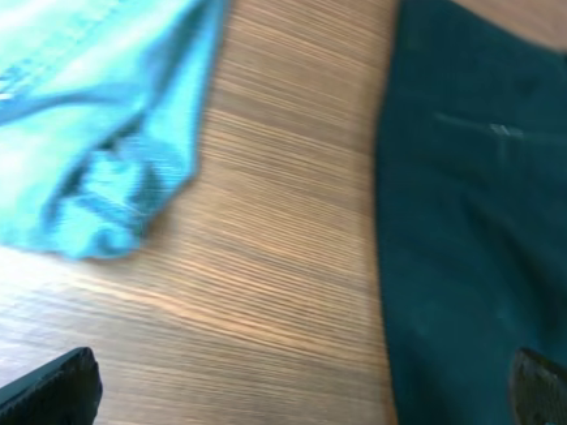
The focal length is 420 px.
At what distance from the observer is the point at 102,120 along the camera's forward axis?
21.9 centimetres

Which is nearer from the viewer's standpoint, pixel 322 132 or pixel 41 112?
pixel 41 112

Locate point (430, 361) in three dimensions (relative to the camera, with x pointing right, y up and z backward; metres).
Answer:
(0.100, -0.102, -0.280)

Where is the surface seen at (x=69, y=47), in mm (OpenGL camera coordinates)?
(-103, 80, -211)

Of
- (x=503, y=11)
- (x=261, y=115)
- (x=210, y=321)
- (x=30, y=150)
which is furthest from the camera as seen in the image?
(x=503, y=11)

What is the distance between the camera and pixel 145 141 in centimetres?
24.3

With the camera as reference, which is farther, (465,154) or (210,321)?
(465,154)

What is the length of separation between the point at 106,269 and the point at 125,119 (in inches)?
3.31

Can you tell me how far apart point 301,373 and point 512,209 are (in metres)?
0.20

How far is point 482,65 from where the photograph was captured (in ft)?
1.09

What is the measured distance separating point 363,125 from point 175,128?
128mm

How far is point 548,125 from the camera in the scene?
340 mm

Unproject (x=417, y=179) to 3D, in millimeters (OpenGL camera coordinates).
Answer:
(97, 24, -301)

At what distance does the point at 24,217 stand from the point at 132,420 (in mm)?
124

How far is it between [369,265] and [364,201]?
0.04 meters

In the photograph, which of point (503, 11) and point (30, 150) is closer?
point (30, 150)

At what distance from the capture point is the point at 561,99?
1.145ft

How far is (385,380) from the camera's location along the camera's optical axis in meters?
0.28

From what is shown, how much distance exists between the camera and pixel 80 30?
0.21 metres

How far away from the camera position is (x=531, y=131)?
0.34 meters

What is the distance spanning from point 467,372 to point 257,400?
0.15 m

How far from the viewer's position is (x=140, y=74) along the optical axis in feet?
0.76

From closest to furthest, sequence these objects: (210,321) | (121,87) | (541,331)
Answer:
(121,87), (210,321), (541,331)
